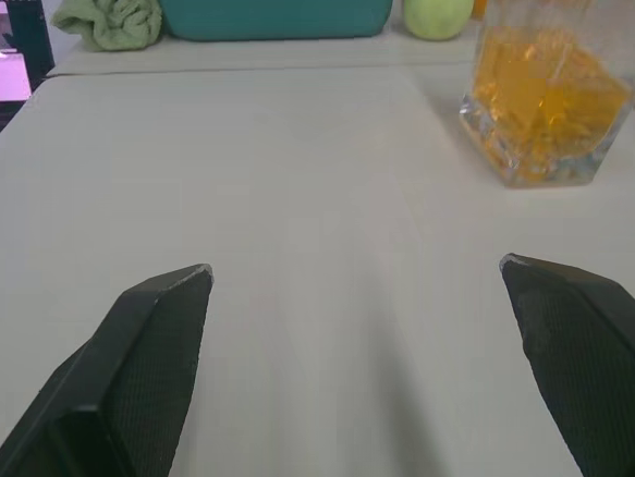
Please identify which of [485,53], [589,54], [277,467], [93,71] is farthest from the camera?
[93,71]

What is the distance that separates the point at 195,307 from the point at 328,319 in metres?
0.091

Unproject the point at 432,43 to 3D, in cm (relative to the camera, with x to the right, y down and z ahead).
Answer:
(11.2, -18.8, 41.4)

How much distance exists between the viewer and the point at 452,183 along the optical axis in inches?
9.74

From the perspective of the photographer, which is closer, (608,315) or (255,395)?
(608,315)

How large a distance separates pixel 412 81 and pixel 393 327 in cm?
24.5

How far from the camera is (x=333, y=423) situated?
143mm

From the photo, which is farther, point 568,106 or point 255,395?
point 568,106

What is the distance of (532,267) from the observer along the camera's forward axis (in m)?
0.087

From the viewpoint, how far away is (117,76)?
0.378 m

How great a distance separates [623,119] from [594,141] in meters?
0.017

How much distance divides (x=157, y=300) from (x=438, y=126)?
262mm

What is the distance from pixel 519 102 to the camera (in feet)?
0.761

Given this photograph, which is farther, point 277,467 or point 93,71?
point 93,71

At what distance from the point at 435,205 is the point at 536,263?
147 mm

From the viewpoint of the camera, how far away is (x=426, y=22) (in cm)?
38.5

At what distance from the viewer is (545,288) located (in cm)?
8.1

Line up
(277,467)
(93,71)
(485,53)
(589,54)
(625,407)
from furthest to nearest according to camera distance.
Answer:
(93,71) > (485,53) > (589,54) > (277,467) > (625,407)

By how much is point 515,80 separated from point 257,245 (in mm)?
167

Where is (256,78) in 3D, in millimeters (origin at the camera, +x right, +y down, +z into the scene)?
(-51, -134, 363)

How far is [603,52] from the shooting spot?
197 mm

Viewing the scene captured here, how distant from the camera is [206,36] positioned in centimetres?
38.7

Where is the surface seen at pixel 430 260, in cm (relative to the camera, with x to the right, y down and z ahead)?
(5.2, 1.1, 19.9)
